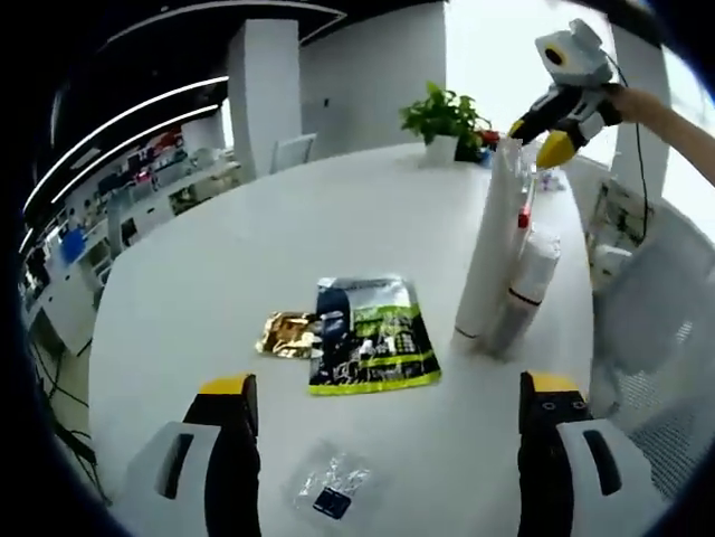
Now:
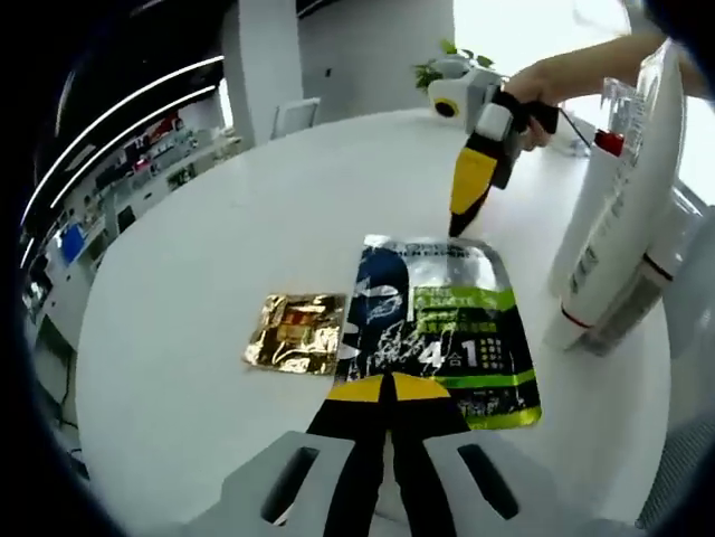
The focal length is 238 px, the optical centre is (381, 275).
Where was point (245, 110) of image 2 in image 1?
[245, 136]
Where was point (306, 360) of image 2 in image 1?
[294, 351]
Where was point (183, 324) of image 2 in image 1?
[207, 328]
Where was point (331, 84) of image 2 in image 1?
[329, 114]
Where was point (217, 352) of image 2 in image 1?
[235, 346]
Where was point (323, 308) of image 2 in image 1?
[306, 321]
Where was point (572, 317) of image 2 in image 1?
[461, 330]
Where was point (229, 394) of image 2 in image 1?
[243, 371]
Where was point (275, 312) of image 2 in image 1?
[276, 322]
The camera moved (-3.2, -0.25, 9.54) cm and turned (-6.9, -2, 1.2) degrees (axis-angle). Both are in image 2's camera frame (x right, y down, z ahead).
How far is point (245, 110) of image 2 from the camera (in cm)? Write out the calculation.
Match in image 1: (245, 136)
Lens distortion: too large to triangulate
Estimated depth ≈ 167.7 cm
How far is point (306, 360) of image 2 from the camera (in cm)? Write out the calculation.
Match in image 1: (294, 351)
Lens distortion: too large to triangulate
Estimated depth ≈ 13.6 cm
